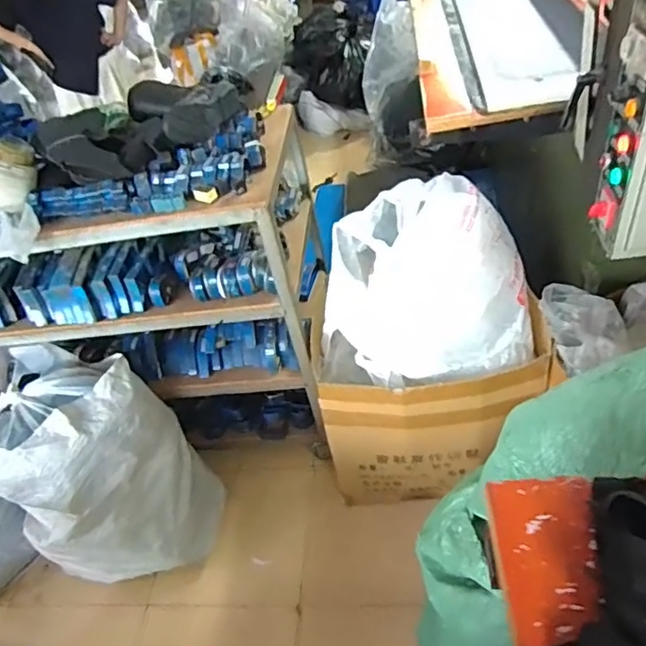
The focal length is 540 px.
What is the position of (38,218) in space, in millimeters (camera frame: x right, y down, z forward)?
(-691, -246, 1359)

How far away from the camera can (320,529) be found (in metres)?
1.773

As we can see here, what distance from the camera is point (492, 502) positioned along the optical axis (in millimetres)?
591

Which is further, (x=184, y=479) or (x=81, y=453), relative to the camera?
(x=184, y=479)

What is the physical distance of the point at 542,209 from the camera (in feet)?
6.131

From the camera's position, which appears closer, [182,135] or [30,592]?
[182,135]

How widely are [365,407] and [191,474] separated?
0.652 m

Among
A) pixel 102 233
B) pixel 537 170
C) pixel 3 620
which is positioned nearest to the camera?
pixel 102 233

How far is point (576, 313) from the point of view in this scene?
1301mm

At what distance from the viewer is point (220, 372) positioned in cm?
175.2

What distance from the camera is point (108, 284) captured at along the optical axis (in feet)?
4.905

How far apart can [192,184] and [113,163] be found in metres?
0.256

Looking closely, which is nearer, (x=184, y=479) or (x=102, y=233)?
(x=102, y=233)

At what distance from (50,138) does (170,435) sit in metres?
0.852

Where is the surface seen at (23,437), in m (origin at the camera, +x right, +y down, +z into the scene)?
(-0.796, 0.308, 1.407)

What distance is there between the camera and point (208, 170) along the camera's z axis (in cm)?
137.2

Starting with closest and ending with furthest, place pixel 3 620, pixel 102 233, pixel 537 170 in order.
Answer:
1. pixel 102 233
2. pixel 3 620
3. pixel 537 170

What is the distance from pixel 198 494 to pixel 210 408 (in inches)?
12.03

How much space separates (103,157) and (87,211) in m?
0.172

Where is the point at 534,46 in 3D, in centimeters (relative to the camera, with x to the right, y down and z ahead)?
(68.3, -87.8, 186.3)

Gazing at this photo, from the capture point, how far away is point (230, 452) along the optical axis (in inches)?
73.40

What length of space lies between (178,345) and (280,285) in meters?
0.530

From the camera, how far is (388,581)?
165.4cm
